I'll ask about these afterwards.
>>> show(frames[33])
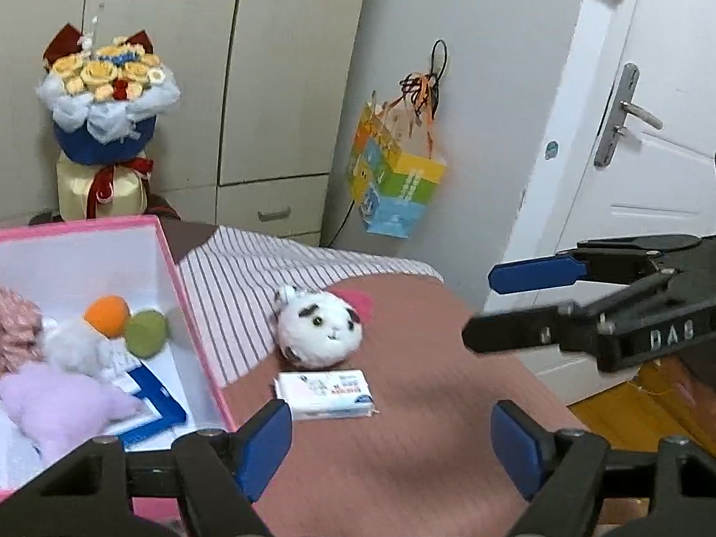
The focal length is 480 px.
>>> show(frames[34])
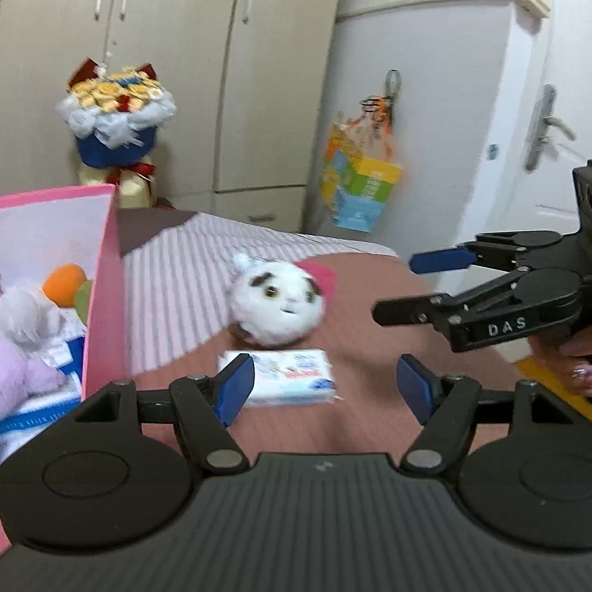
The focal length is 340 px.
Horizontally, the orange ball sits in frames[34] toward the left.
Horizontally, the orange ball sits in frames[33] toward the left.
